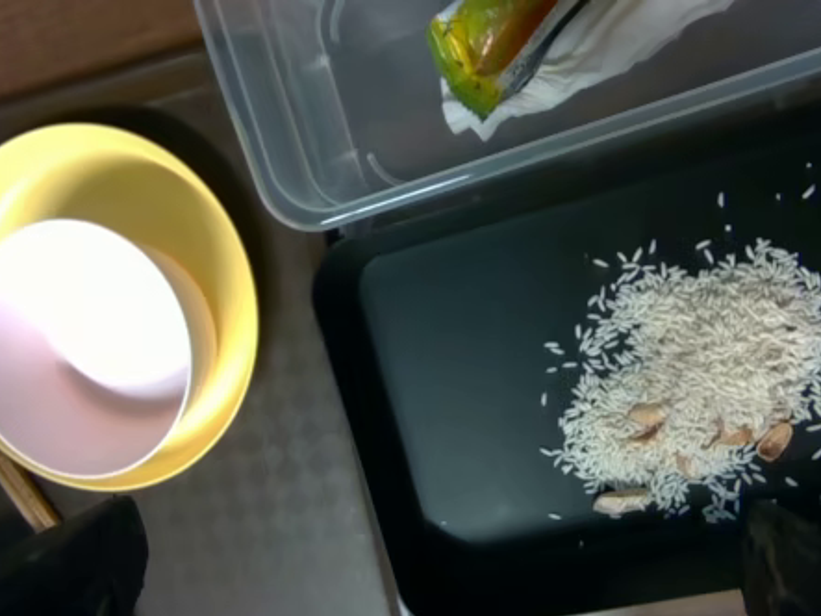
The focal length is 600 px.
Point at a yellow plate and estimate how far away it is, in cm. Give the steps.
Position in the image: (88, 173)
Opposite edges: (19, 136), (165, 477)
Apparent size = √((165 − 19)² + (477 − 136)²) = 371 px
Real size ≈ 18.7 cm
Depth = focal length × real size / apparent size = 600 × 18.7 / 371 = 30.2 cm
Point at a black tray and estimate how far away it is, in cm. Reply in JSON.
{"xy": [462, 286], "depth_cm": 29.1}
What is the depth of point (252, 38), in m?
0.205
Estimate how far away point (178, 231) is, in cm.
30.6
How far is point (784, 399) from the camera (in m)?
0.273
